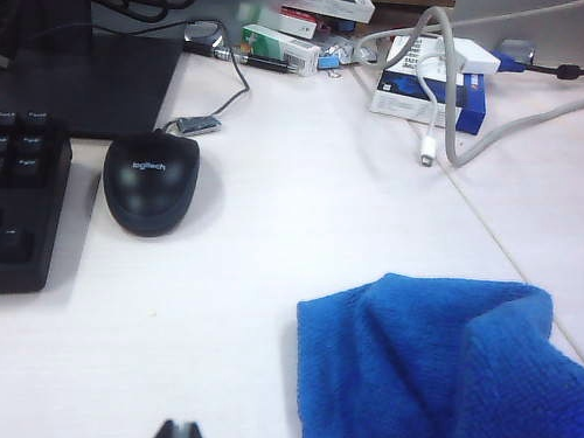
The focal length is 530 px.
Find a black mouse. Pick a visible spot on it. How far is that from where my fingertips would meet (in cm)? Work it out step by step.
Where the fingertips would meet: at (180, 428), depth ≈ 9.5 cm
Black mouse: at (152, 180), depth ≈ 32.2 cm
Forward = object depth − fingertip depth = 32.2 − 9.5 = 22.7 cm
Right of the fingertips ≈ -3.9 cm
Down from the fingertips ≈ -6.0 cm
Distance = √(forward² + right² + down²) = √(22.7² + (-3.9)² + (-6.0)²) = 23.8 cm
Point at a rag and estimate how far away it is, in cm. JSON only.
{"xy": [445, 384], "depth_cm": 22.2}
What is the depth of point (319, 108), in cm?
49.6
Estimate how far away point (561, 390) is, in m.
0.150
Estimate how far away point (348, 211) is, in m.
0.365
